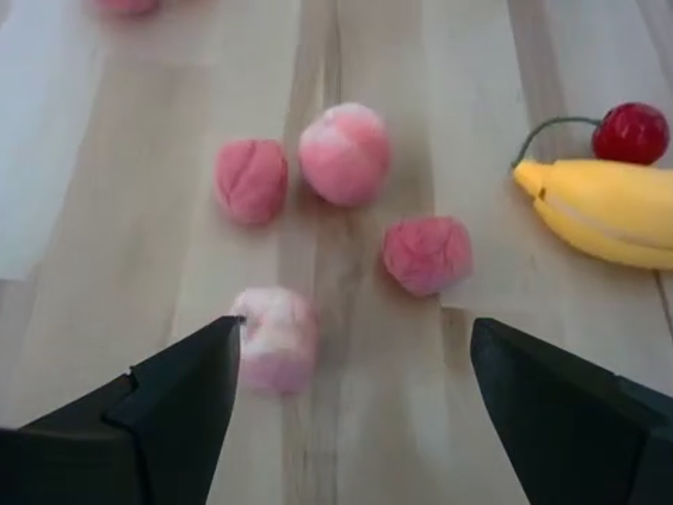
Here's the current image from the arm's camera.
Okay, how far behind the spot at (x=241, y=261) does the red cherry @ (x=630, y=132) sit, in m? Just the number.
0.02
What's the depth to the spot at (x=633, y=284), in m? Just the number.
0.17
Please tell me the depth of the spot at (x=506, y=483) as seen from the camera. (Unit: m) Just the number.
0.14
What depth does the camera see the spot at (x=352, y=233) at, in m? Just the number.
0.16
